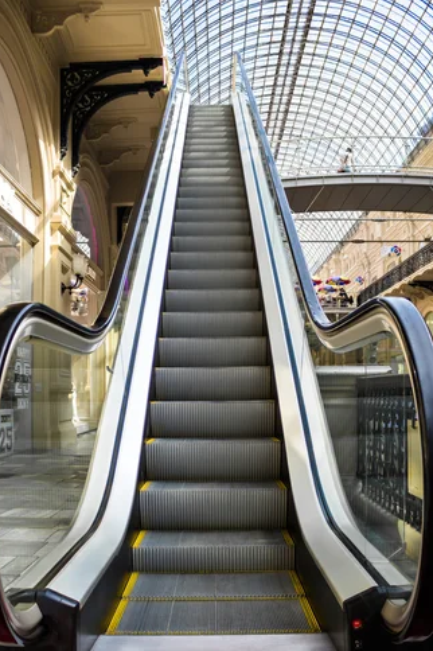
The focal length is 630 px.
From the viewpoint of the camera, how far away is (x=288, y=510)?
9.79 ft

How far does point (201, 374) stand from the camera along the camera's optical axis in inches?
154

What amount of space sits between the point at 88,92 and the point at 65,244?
254 centimetres

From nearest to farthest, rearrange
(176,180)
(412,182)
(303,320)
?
(303,320) → (176,180) → (412,182)

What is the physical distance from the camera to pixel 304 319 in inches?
139

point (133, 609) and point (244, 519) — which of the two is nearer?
point (133, 609)

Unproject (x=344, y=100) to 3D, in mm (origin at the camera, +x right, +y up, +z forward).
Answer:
(7666, 13435, 38366)

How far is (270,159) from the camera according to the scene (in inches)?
233

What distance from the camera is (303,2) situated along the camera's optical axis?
1229 inches

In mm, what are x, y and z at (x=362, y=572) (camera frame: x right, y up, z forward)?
(492, -831, 2103)

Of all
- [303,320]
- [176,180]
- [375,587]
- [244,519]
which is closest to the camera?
[375,587]

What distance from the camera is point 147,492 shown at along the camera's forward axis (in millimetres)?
3014

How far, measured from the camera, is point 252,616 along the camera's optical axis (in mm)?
2335

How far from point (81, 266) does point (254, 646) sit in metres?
8.74

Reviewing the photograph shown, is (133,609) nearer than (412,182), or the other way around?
(133,609)

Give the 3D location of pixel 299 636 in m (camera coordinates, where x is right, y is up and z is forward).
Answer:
(0.29, -1.09, 2.17)

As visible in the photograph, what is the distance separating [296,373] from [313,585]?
132 cm

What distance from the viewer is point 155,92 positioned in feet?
35.4

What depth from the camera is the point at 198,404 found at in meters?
3.63

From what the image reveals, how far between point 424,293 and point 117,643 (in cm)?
2523

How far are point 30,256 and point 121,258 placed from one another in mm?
6088

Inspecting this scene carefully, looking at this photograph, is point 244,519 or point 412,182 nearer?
point 244,519

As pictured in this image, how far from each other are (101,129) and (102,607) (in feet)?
38.3
